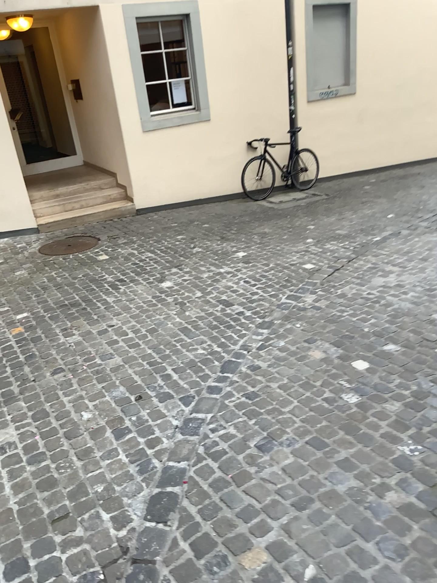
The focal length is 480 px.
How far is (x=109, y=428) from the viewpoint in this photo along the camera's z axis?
2.54 metres

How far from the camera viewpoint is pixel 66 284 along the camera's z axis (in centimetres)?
460

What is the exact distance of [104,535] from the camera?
190cm

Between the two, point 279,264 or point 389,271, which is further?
point 279,264

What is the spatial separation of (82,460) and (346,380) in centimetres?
149

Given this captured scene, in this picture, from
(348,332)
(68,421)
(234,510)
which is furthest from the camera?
(348,332)

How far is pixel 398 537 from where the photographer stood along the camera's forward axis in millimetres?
1740

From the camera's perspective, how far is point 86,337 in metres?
3.54

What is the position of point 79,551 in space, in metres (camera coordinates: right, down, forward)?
(-0.52, 1.01, 1.84)

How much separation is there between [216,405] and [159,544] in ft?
3.00

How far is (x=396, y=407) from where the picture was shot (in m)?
2.49

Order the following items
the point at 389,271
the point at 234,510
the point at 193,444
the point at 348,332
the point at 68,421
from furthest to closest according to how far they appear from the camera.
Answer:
the point at 389,271
the point at 348,332
the point at 68,421
the point at 193,444
the point at 234,510

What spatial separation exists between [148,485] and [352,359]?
4.93 ft

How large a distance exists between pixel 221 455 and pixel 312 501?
49cm

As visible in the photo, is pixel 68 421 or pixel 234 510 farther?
pixel 68 421

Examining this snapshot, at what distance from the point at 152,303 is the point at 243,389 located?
1.51 metres

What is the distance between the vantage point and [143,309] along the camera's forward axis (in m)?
3.94

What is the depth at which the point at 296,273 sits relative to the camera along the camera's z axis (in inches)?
179

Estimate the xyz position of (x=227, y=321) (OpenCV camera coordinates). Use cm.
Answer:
(8, 27, 367)

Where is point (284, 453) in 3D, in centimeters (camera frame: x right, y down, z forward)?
(31, 77, 223)

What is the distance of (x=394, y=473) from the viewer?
2047 mm

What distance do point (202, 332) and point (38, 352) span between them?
3.79ft
